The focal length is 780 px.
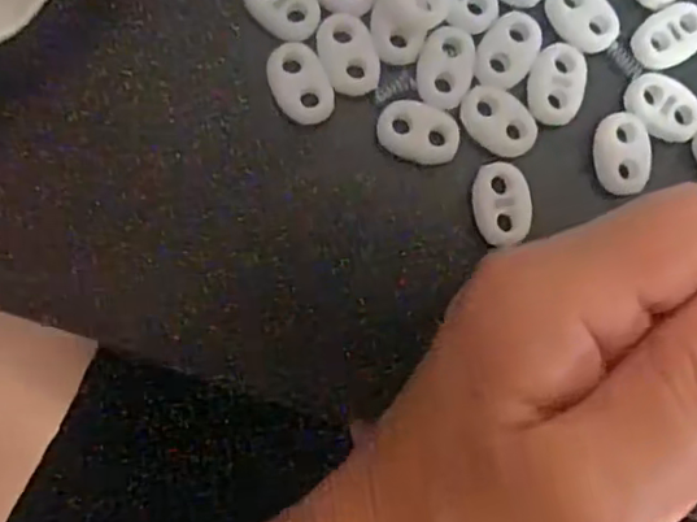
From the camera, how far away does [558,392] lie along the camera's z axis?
0.144 metres

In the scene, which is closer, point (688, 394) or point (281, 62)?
point (688, 394)

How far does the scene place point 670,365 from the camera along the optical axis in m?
0.141

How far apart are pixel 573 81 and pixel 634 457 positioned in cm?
11.7

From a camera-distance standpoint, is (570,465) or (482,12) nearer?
(570,465)

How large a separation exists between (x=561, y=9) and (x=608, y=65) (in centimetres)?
2.1

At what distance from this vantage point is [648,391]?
0.457ft

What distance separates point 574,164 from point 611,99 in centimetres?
2.2

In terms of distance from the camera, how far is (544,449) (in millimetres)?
139

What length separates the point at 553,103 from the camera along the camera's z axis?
21.9 cm

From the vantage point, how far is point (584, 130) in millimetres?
224

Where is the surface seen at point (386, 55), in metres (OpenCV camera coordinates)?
(0.010, -0.056, 0.214)

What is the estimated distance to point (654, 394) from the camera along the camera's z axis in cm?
13.9

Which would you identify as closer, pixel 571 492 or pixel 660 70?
pixel 571 492

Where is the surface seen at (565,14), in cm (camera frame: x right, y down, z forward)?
(6.0, -6.9, 22.0)

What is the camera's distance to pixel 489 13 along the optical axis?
21.8 centimetres

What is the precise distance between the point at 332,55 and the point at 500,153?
5.3cm

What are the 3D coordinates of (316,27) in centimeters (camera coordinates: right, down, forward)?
(-0.9, -6.3, 21.3)

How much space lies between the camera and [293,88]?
210mm

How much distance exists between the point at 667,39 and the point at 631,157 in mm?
36
